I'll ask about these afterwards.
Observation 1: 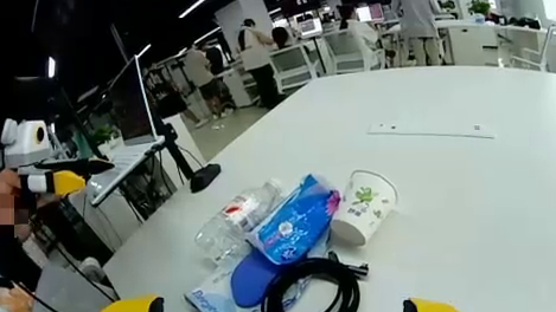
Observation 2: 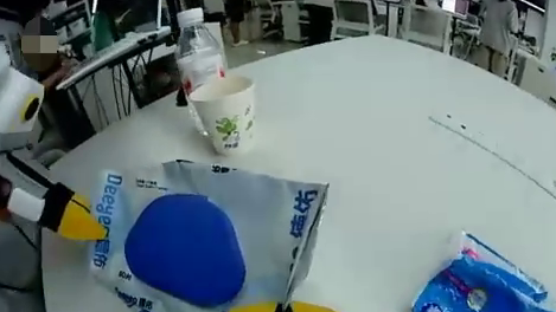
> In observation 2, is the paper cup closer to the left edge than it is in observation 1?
yes
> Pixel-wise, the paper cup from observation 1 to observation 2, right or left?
left
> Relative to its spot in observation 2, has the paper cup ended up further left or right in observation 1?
right
